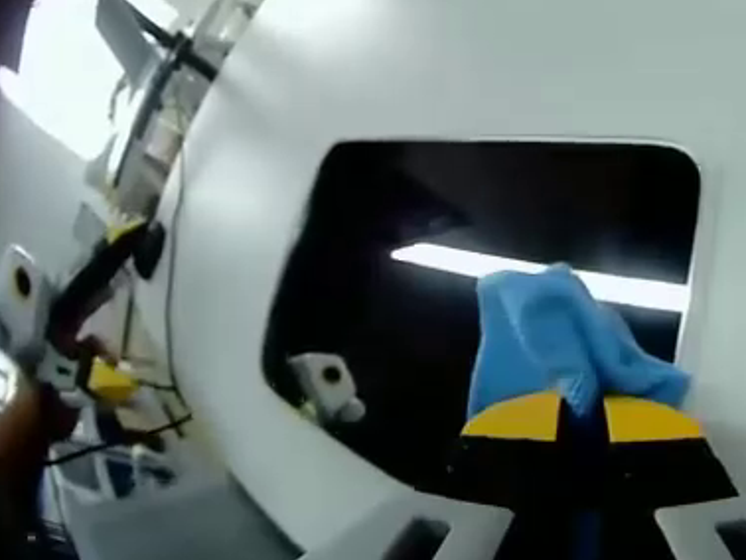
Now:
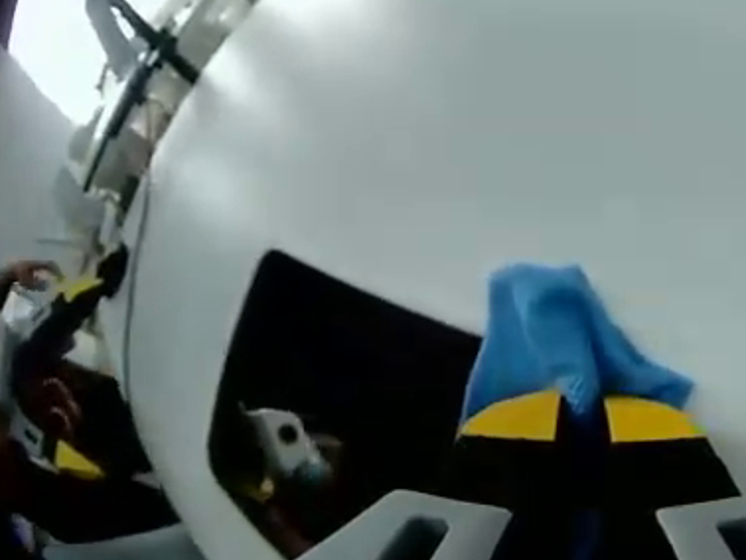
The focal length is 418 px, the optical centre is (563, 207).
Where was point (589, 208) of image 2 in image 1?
[624, 41]
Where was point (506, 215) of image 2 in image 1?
[554, 60]
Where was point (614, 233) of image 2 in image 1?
[648, 54]
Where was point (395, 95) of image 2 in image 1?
[436, 8]
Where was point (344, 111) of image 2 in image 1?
[388, 32]
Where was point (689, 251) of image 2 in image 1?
[712, 56]
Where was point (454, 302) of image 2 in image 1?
[516, 131]
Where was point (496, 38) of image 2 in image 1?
out of view
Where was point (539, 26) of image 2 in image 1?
out of view
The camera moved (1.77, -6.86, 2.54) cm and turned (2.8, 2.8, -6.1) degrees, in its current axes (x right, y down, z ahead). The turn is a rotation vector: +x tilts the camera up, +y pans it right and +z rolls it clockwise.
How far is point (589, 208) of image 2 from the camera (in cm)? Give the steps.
In image 1: (624, 41)
Lens distortion: too large to triangulate
Depth ≈ 17.0 cm
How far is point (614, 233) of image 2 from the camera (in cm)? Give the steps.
In image 1: (648, 54)
Lens distortion: too large to triangulate
Depth ≈ 16.2 cm
